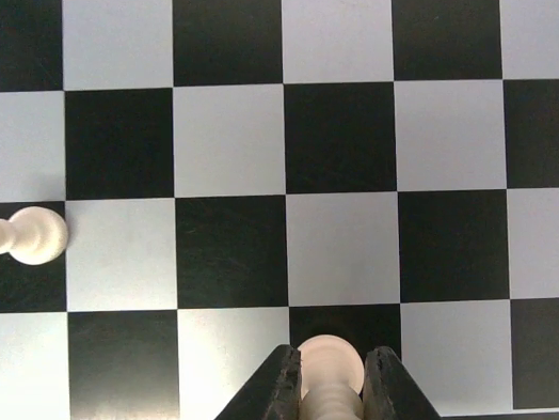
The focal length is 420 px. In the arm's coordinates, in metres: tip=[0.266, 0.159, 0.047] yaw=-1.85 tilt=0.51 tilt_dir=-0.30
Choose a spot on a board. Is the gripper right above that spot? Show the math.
Board: pixel (415, 161)
Going straight down, the gripper lands at: (337, 348)
Offset right in the picture ≈ 0.023 m
Offset up in the picture ≈ 0.049 m
Picture right, in the arm's axes = (cos(yaw), sin(yaw)) = (cos(-1.85), sin(-1.85)) = (-0.276, -0.961)
Picture up, in the arm's axes = (-sin(yaw), cos(yaw)) = (0.961, -0.276)
Move = offset right × picture right + offset up × picture up = 0.023 × (-0.276, -0.961) + 0.049 × (0.961, -0.276) = (0.041, -0.036) m
New position = tip + move = (0.266, 0.159) + (0.041, -0.036) = (0.307, 0.123) m
Distance to move = √(0.041² + (-0.036)²) = 0.055 m
Lined up (within 0.02 m)? 0.055 ≥ 0.02, so no
